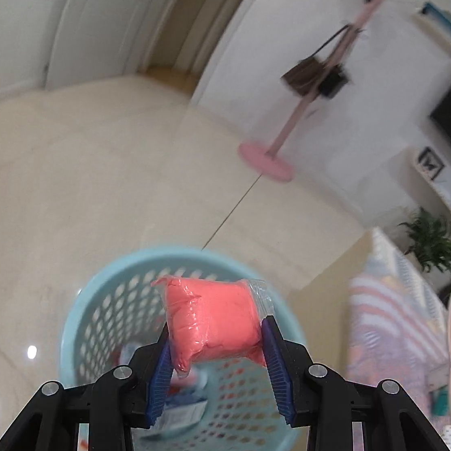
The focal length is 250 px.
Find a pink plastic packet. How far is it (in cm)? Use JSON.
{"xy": [213, 319], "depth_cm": 10.4}
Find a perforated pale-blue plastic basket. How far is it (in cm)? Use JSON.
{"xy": [240, 438], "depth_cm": 25.4}
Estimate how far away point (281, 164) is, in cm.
141.9
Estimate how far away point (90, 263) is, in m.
0.583
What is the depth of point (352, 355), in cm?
25.1
